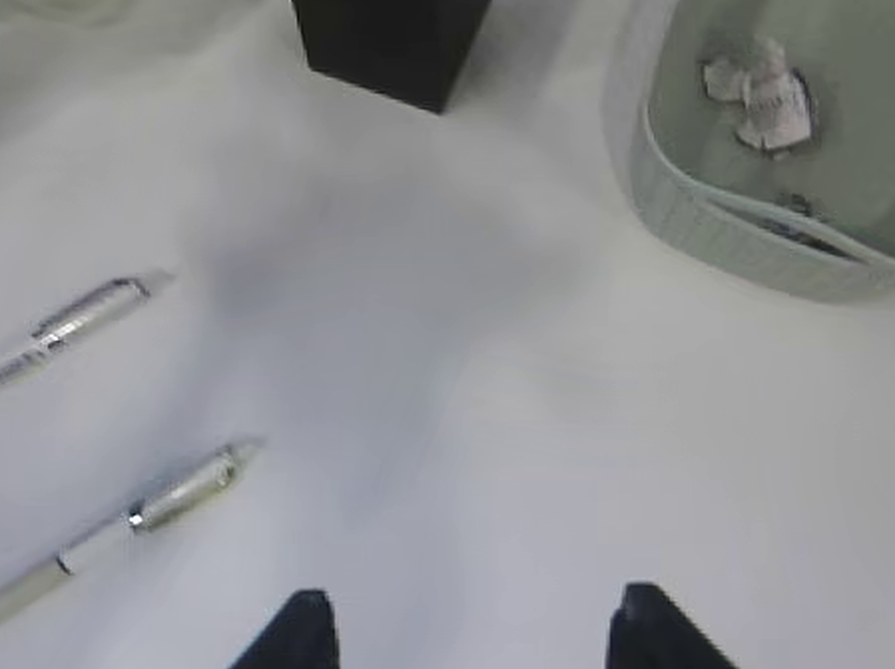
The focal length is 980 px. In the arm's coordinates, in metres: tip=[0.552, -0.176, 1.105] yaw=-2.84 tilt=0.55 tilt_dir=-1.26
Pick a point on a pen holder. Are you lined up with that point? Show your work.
Pen holder: at (387, 30)
Spot straight below the gripper: (459, 556)
Offset right in the image ≈ -0.029 m
Offset up in the image ≈ 0.227 m
Image right, in the arm's axes = (cos(yaw), sin(yaw)) = (cos(-2.84), sin(-2.84)) = (-0.955, -0.297)
Image up, in the arm's axes = (-sin(yaw), cos(yaw)) = (0.297, -0.955)
Move = offset right × image right + offset up × image up = -0.029 × (-0.955, -0.297) + 0.227 × (0.297, -0.955) = (0.095, -0.208) m
Target = tip + move = (0.552, -0.176) + (0.095, -0.208) = (0.647, -0.384) m
Distance to move = √(0.095² + (-0.208)²) = 0.229 m
Lined up (within 0.02 m)? 0.229 ≥ 0.02, so no
